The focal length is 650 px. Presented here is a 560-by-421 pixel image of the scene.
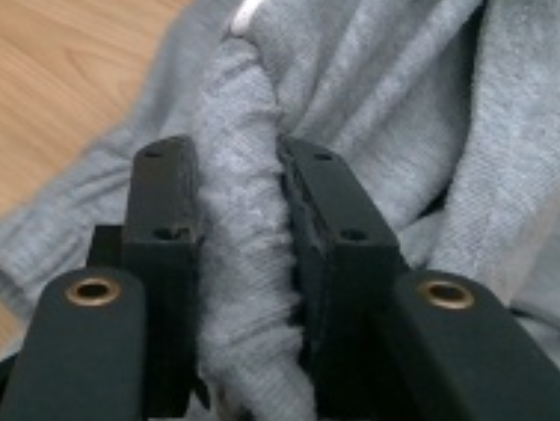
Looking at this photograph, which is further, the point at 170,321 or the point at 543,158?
the point at 543,158

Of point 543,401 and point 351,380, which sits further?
point 351,380

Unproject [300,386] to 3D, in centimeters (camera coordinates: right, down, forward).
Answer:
(0.2, 2.3, 8.9)

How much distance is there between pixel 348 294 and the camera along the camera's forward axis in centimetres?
8.2

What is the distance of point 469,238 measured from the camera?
136 millimetres

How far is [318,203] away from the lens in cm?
8.8

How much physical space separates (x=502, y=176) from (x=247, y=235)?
0.216 feet

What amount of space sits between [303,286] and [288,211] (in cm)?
1.3

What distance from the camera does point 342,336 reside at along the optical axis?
0.275 feet

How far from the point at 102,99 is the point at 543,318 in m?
0.159

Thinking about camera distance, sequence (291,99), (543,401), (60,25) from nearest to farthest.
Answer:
(543,401)
(291,99)
(60,25)

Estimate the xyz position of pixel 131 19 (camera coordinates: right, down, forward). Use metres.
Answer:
(-0.063, -0.081, 0.262)

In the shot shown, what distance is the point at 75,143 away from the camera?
21.9 centimetres

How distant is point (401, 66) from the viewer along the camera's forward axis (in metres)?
0.150

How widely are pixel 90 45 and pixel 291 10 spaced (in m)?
0.155

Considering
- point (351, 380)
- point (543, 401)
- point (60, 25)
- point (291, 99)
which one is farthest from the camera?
point (60, 25)

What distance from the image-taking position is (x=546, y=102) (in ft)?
0.465

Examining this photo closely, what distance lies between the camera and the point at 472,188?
13.9cm

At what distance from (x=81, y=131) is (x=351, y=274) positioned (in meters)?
0.167

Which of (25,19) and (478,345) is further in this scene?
(25,19)

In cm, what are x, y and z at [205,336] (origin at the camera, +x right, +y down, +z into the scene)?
(-1.0, 1.7, 8.9)

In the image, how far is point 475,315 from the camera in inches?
2.96

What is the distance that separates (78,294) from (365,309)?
0.035 metres
